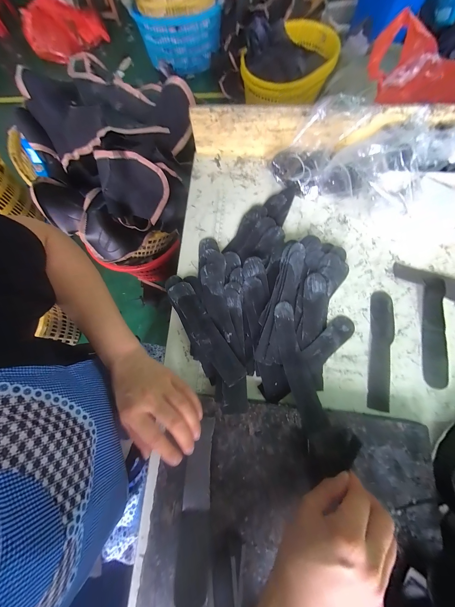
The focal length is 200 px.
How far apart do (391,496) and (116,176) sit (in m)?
0.913

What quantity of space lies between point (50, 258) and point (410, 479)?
54.8cm

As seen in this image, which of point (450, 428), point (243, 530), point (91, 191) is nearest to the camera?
point (243, 530)

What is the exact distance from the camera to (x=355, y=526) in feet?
0.636

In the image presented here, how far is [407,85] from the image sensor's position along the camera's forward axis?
1.548 feet

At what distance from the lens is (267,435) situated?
281 mm

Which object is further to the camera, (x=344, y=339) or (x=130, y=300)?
(x=130, y=300)

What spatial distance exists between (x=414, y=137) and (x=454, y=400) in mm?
399

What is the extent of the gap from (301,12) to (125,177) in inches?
71.37

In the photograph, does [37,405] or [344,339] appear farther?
[344,339]

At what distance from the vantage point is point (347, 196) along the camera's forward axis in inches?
14.95

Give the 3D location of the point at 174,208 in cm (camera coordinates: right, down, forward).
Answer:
(-18.1, -32.8, 69.9)

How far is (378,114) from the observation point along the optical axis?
0.347m

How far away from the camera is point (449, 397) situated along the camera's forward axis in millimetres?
303

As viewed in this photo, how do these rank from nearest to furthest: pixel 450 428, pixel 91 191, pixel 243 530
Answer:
pixel 243 530 → pixel 450 428 → pixel 91 191

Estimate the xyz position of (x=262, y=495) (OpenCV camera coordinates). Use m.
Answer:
(0.046, 0.250, 0.265)

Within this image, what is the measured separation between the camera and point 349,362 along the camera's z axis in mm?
322

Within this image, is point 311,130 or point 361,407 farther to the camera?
point 311,130

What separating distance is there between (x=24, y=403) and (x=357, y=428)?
377 millimetres

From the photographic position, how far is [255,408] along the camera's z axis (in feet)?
0.948

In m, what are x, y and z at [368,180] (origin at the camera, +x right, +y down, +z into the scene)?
(0.251, -0.218, 0.361)

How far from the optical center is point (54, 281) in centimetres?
27.5

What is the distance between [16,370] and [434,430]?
516mm
